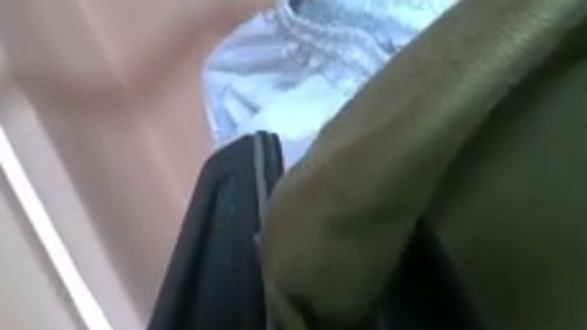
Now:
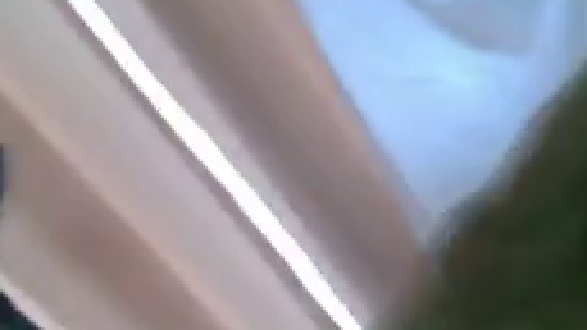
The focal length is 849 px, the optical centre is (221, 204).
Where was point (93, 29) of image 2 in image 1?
[54, 259]
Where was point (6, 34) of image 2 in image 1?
out of view
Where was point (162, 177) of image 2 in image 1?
out of view
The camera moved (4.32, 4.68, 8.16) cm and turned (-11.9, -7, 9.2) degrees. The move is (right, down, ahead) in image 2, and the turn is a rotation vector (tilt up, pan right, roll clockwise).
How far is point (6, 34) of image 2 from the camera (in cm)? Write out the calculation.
Match in image 1: out of view, so can't triangulate
Estimated depth: about 68.7 cm
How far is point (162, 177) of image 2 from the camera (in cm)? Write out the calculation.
Match in image 1: out of view, so can't triangulate
Estimated depth: about 80.1 cm
